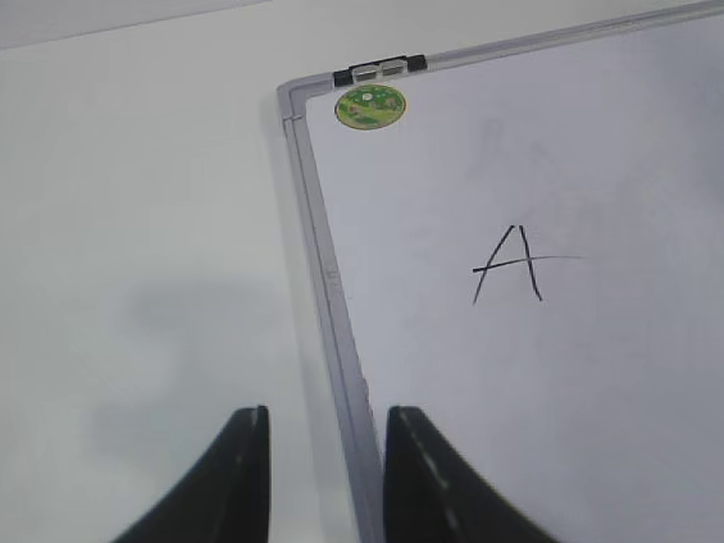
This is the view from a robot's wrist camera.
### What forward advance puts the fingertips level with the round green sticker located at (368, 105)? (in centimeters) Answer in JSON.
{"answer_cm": 41.2}

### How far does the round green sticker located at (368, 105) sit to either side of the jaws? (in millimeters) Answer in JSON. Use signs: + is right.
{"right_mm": 37}

